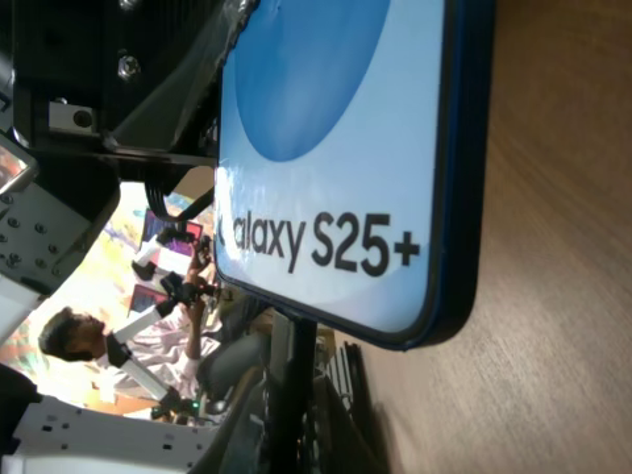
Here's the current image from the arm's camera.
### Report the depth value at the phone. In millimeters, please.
~62 mm

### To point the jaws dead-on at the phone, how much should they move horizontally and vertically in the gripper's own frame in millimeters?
9 mm right; 66 mm up

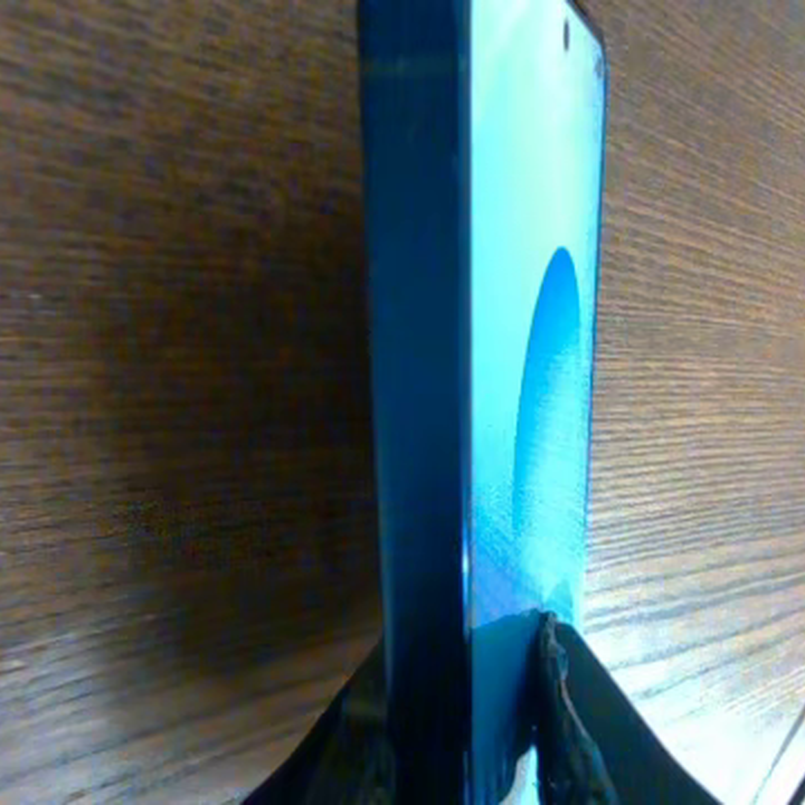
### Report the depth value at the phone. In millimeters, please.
~48 mm

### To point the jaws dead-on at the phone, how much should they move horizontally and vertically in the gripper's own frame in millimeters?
2 mm left; 68 mm up

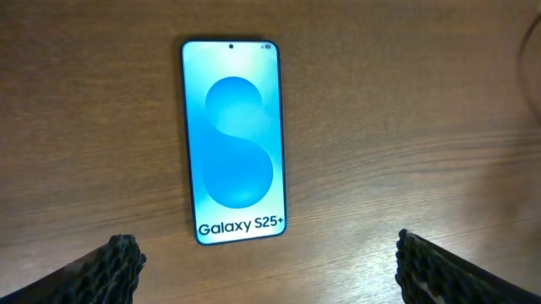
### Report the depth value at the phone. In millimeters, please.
~213 mm

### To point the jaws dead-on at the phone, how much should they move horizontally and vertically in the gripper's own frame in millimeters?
28 mm left; 0 mm up

